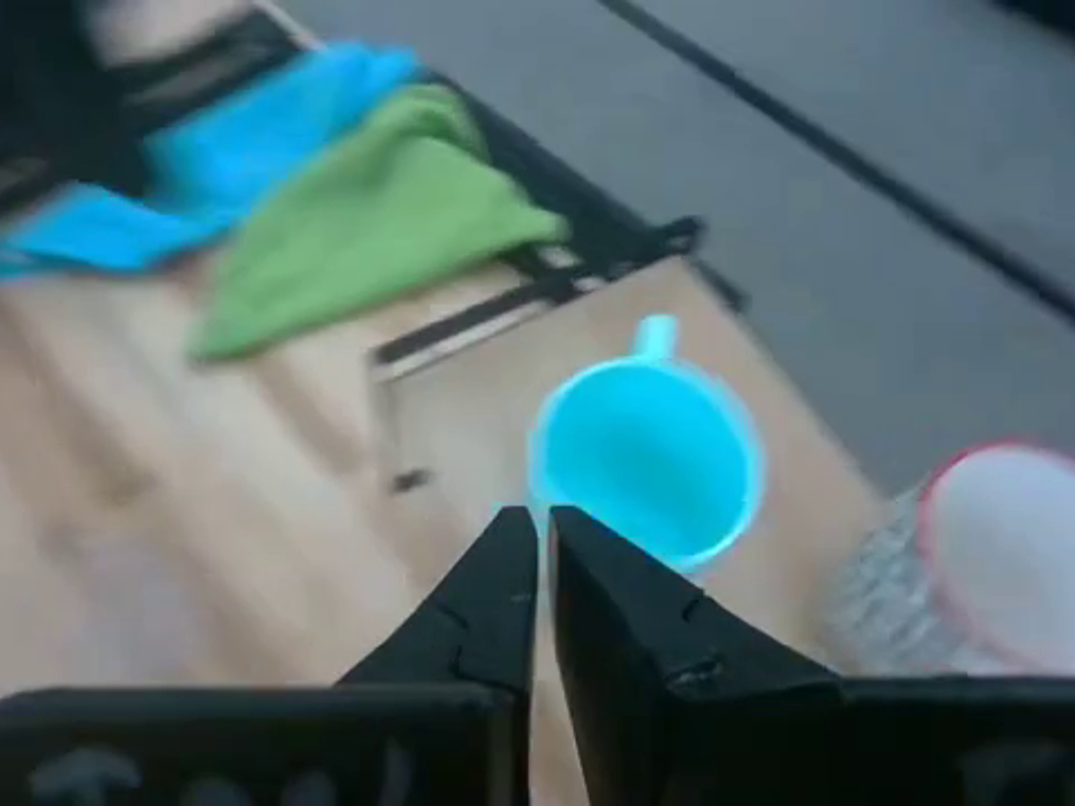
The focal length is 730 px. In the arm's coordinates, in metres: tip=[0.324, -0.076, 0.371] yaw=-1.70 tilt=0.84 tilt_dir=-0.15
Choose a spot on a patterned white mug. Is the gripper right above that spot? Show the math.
Patterned white mug: at (1011, 580)
Spot straight below the gripper: (474, 725)
Offset right in the image ≈ 0.180 m
Offset up in the image ≈ 0.028 m
Image right, in the arm's axes = (cos(yaw), sin(yaw)) = (cos(-1.70), sin(-1.70)) = (-0.129, -0.992)
Image up, in the arm's axes = (-sin(yaw), cos(yaw)) = (0.992, -0.129)
Move = offset right × image right + offset up × image up = 0.180 × (-0.129, -0.992) + 0.028 × (0.992, -0.129) = (0.005, -0.182) m
Goal = tip + move = (0.324, -0.076) + (0.005, -0.182) = (0.329, -0.258) m
Length of the move = √(0.005² + (-0.182)²) = 0.182 m
Lined up (within 0.02 m)? 0.182 ≥ 0.02, so no
